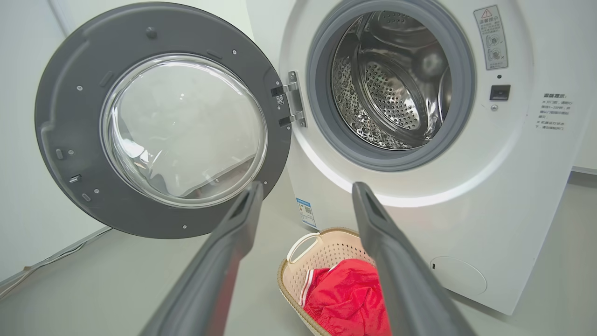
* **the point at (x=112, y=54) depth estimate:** 36.1cm
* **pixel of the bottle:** not in frame
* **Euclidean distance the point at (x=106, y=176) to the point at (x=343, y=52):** 53.5cm
